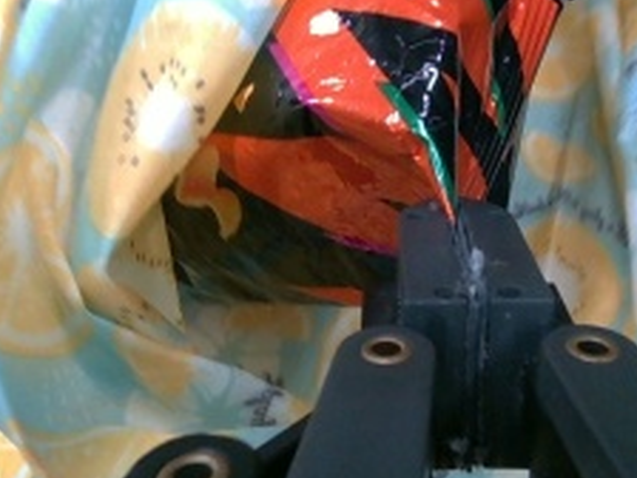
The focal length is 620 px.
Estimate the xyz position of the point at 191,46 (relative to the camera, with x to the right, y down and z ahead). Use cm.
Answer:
(-2.7, -4.1, 13.5)

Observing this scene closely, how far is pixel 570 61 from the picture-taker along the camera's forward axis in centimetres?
24.7

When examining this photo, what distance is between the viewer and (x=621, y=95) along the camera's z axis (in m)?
0.214

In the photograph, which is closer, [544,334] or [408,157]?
[544,334]

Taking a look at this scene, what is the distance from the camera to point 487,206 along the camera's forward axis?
117 millimetres

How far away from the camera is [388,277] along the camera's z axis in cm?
14.9

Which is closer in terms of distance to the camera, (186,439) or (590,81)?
(186,439)

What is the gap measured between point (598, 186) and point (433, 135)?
14.9 cm

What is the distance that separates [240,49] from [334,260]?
0.053m

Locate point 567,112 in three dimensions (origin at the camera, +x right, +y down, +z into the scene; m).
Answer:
(0.101, -0.051, 0.238)

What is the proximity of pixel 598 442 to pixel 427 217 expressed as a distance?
61mm

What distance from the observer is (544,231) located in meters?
0.221

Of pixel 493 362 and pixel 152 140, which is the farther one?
pixel 152 140

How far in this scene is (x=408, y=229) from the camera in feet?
0.348

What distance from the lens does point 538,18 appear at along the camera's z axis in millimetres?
124

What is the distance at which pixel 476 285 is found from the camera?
8.2 centimetres

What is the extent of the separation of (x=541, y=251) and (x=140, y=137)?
0.476 ft
